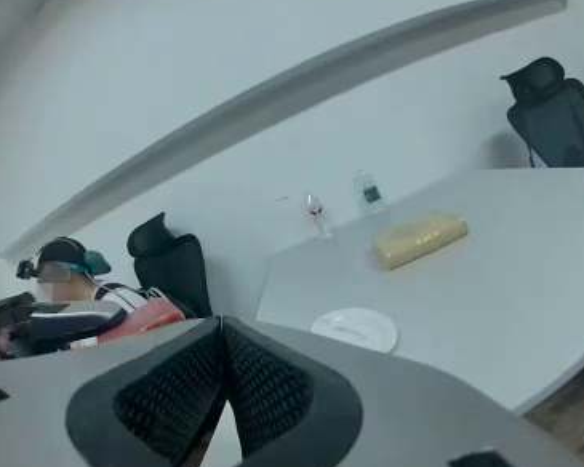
### For this image, determine the depth of the point at (116, 79).
85.4 cm

### depth of the plate at pixel (356, 330)
43.4 cm

### what depth is the point at (375, 211) at
112.6 cm

### Which one's nearer, the point at (277, 82) or the point at (391, 288)?
the point at (391, 288)

### Which one is more distant from the lens: the point at (365, 101) or the point at (324, 314)?
the point at (365, 101)

### How far off is the point at (312, 194) from whoever took this picture?
113.4 cm

